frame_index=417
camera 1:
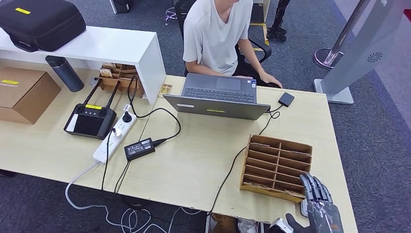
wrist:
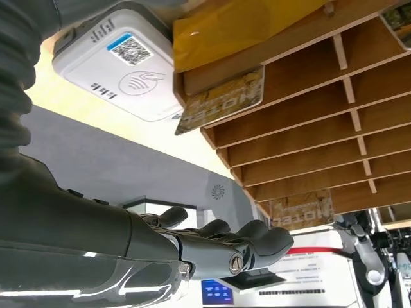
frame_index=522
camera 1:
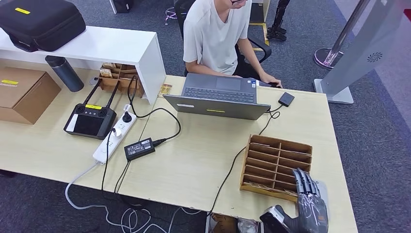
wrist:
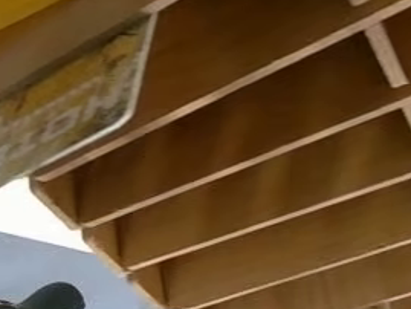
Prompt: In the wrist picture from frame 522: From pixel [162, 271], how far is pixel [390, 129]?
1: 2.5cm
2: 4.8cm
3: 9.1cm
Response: 3

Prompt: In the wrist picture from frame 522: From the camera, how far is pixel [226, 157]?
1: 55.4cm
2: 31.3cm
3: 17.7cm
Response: 3

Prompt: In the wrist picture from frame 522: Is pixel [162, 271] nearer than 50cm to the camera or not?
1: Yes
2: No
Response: 1

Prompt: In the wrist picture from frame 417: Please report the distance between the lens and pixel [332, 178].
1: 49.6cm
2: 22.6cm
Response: 2

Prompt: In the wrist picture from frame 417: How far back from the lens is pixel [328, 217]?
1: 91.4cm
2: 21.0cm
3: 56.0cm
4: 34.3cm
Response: 2

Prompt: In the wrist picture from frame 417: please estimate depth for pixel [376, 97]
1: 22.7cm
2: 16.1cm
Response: 2

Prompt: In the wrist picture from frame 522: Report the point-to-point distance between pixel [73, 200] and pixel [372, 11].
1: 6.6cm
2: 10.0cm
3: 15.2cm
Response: 2

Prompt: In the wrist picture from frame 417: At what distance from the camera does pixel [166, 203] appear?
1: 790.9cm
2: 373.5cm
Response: 2

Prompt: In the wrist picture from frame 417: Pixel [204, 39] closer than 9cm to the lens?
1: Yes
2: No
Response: 2

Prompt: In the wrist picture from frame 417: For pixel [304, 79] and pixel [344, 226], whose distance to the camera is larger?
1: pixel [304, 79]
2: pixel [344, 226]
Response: 2

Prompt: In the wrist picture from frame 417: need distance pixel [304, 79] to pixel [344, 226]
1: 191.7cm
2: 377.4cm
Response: 1

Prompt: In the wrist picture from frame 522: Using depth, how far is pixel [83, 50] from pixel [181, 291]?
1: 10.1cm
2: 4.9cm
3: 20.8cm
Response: 1

